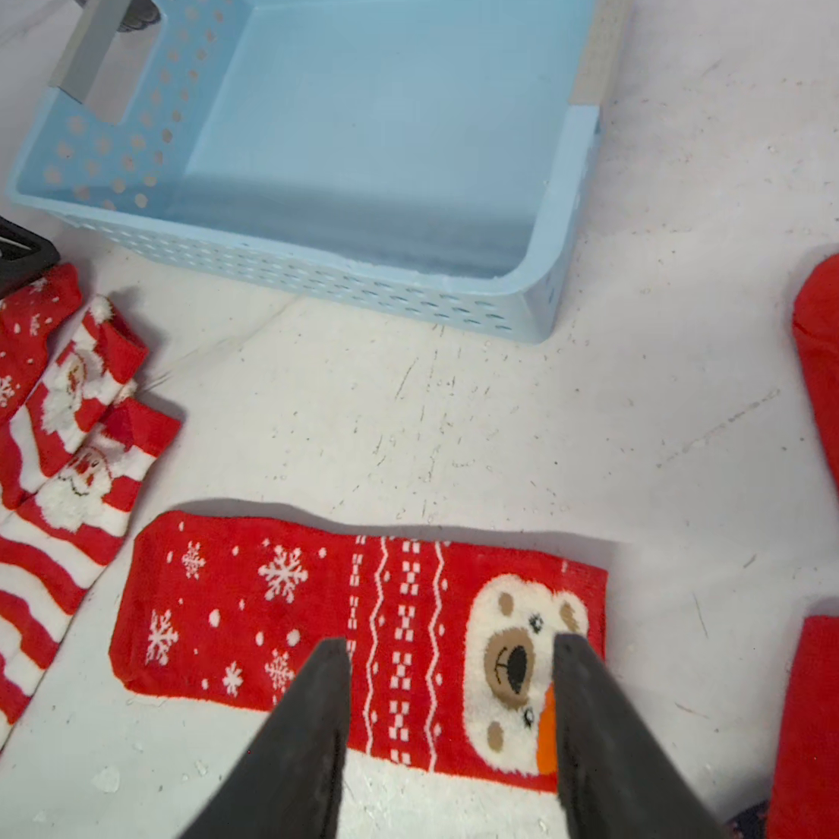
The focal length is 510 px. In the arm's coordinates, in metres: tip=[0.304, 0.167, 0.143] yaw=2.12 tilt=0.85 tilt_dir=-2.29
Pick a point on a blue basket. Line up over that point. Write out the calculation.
Blue basket: pixel (355, 138)
Where the gripper would land: (542, 613)
Offset right in the picture ≈ -0.100 m
Offset up in the picture ≈ 0.244 m
Picture right, in the arm's axes = (cos(yaw), sin(yaw)) = (cos(2.12), sin(2.12)) = (-0.522, 0.853)
Picture up, in the arm's axes = (-sin(yaw), cos(yaw)) = (-0.853, -0.522)
Move = offset right × picture right + offset up × picture up = -0.100 × (-0.522, 0.853) + 0.244 × (-0.853, -0.522) = (-0.156, -0.213) m
Goal = tip + move = (0.304, 0.167) + (-0.156, -0.213) = (0.148, -0.046) m
Distance to move = √((-0.156)² + (-0.213)²) = 0.264 m
Lined up already (within 0.02 m)? 0.264 ≥ 0.02, so no
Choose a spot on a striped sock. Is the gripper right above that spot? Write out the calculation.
Striped sock: pixel (52, 543)
Where the gripper would land: (542, 613)
Offset right in the picture ≈ -0.281 m
Offset up in the picture ≈ 0.025 m
Picture right, in the arm's axes = (cos(yaw), sin(yaw)) = (cos(2.12), sin(2.12)) = (-0.522, 0.853)
Picture up, in the arm's axes = (-sin(yaw), cos(yaw)) = (-0.853, -0.522)
Move = offset right × picture right + offset up × picture up = -0.281 × (-0.522, 0.853) + 0.025 × (-0.853, -0.522) = (0.125, -0.253) m
Goal = tip + move = (0.304, 0.167) + (0.125, -0.253) = (0.429, -0.086) m
Distance to move = √(0.125² + (-0.253)²) = 0.282 m
Lined up (within 0.02 m)? 0.282 ≥ 0.02, so no
